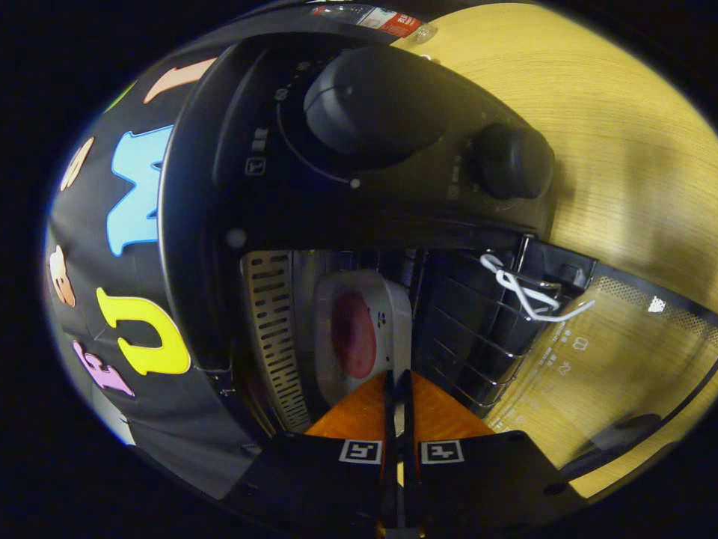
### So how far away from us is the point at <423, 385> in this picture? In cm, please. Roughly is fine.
The point at <423, 385> sits about 12 cm away.

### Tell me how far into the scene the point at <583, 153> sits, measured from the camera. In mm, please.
Estimated at 81 mm.

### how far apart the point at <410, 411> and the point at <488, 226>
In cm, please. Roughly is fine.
Roughly 10 cm.

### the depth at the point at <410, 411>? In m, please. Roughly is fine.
It's 0.09 m away.

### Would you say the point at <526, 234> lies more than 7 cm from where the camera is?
Yes.

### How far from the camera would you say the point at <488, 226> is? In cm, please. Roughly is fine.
That's 9 cm.

